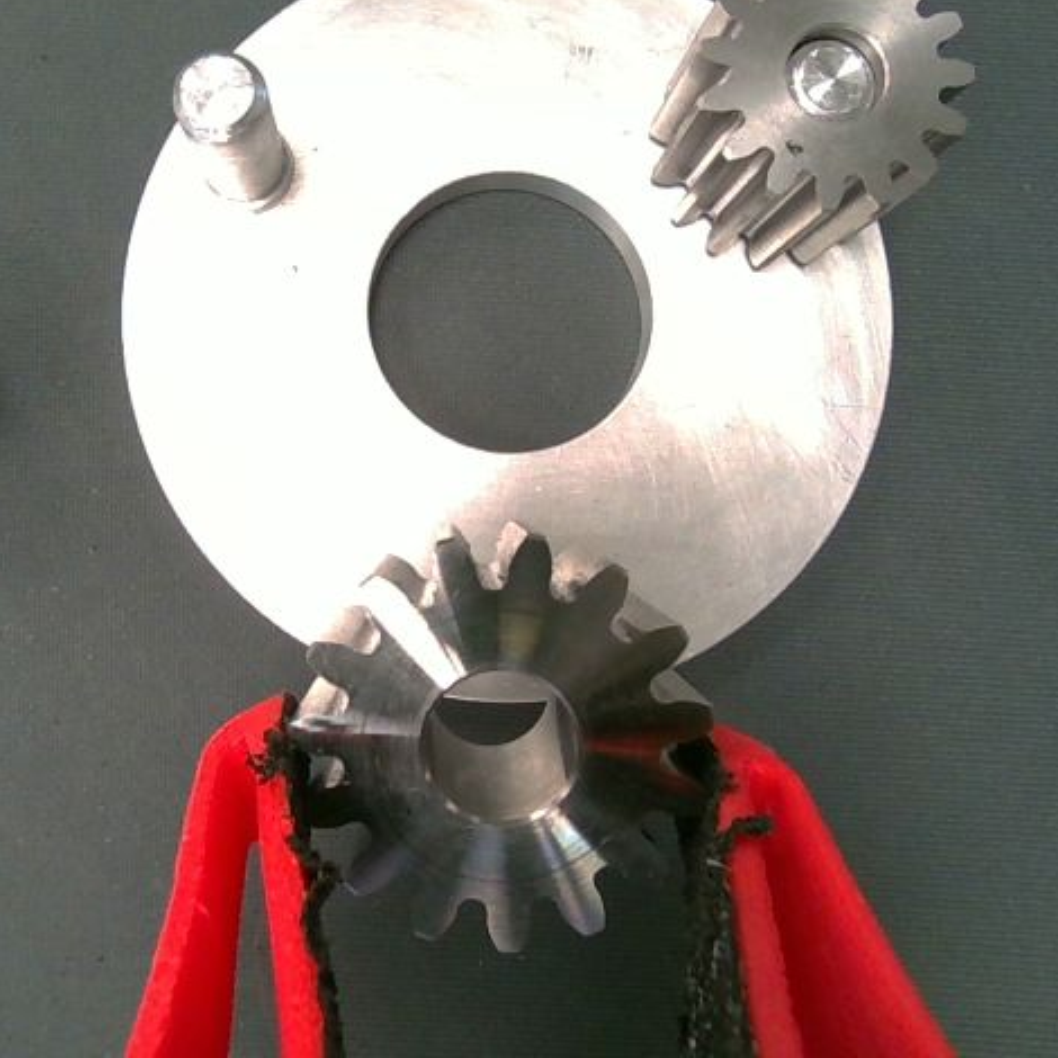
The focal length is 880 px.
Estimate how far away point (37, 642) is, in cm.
15.7
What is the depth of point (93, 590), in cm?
15.7
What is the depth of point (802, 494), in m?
0.16
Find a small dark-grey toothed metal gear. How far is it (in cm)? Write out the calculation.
Pixel: (807, 118)
Opposite edges: (656, 122), (964, 122)
Size in pixels = 964 - 656 = 308 px
Actual size ≈ 4.6 cm
Depth = focal length · actual size / size in pixels = 880 · 4.6 / 308 = 13.1 cm
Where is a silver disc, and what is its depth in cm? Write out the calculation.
Pixel: (422, 91)
Opposite edges: (124, 316), (890, 316)
Size in pixels = 890 - 124 = 766 px
Actual size ≈ 13.7 cm
Depth = focal length · actual size / size in pixels = 880 · 13.7 / 766 = 15.7 cm
